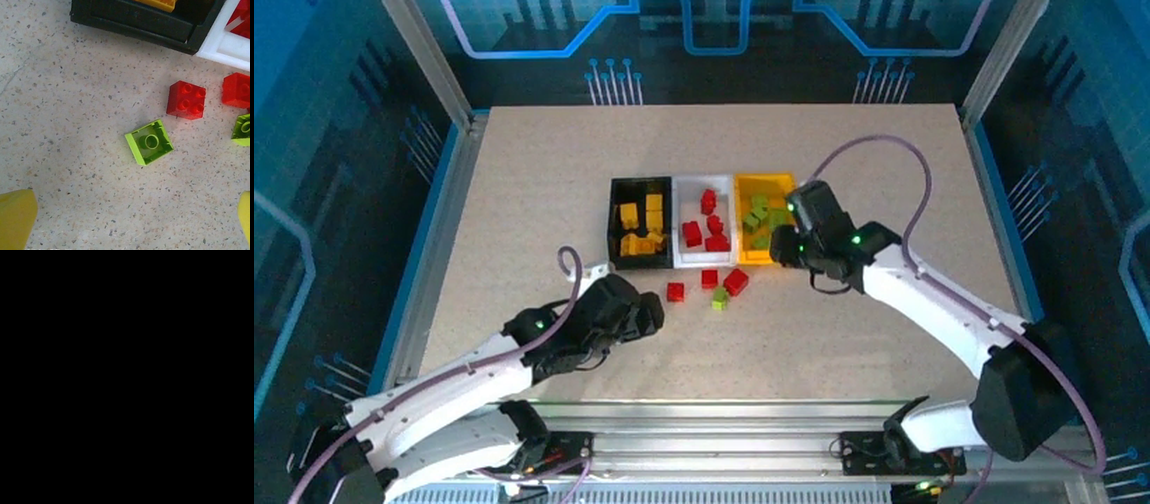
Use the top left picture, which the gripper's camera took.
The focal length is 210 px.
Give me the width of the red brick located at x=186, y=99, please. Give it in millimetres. Best guess: 35 mm.
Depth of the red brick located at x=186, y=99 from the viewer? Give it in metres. Maybe 0.198 m.
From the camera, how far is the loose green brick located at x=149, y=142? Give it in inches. I'd estimate 7.3 in.
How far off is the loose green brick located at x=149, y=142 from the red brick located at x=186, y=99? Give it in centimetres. roughly 5.6 cm
